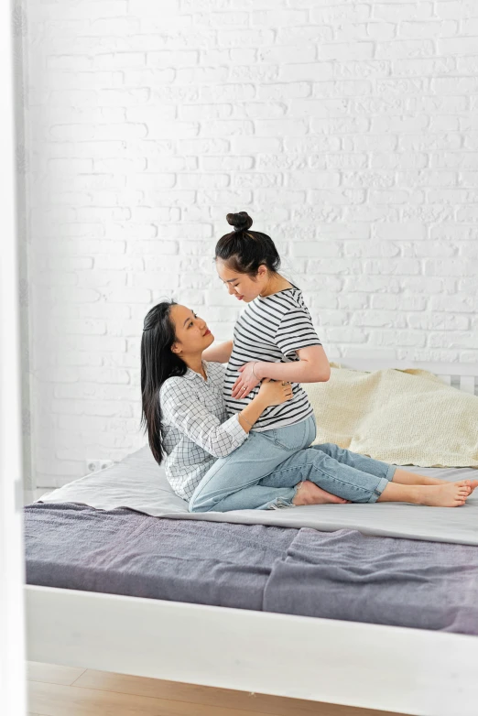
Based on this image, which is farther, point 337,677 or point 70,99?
point 70,99

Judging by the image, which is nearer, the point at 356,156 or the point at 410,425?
the point at 410,425

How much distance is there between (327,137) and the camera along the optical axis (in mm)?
2979

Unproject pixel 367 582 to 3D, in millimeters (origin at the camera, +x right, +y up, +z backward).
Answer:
(239, -418, -1414)

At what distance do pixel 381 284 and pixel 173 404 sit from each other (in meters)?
1.33

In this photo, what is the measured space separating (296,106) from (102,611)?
219cm

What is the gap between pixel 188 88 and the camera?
3.09m

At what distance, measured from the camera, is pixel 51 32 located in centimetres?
319

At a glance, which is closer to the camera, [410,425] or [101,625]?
[101,625]

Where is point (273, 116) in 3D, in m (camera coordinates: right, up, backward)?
(0.14, 0.96, -3.02)

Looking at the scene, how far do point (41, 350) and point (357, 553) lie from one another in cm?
213

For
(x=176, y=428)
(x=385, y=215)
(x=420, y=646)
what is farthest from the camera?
(x=385, y=215)

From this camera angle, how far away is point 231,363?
2104 mm

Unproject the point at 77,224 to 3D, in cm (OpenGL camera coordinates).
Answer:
(-69, 57, -324)

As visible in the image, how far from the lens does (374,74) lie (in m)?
2.91

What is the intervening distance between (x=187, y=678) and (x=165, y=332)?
89 cm

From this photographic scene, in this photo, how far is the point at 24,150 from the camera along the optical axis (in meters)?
1.45

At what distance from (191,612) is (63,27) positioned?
8.67 ft

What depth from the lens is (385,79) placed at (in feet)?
9.53

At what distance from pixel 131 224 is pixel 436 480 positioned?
1.75 meters

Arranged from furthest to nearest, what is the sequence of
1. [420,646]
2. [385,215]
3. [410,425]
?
1. [385,215]
2. [410,425]
3. [420,646]

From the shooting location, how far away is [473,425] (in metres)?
2.49

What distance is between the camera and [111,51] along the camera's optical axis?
3141 millimetres
